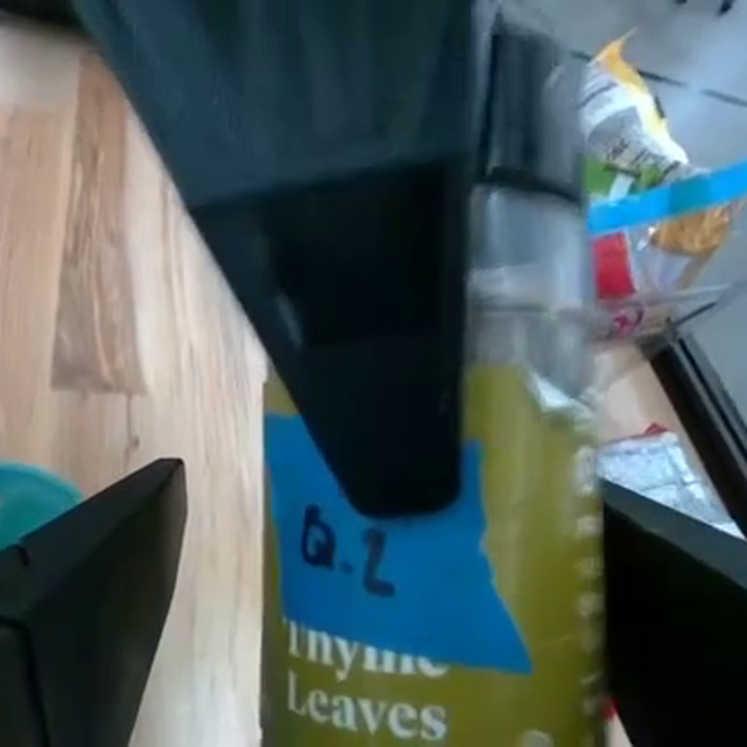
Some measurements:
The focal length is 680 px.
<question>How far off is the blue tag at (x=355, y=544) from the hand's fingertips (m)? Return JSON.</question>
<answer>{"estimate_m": 0.038}</answer>
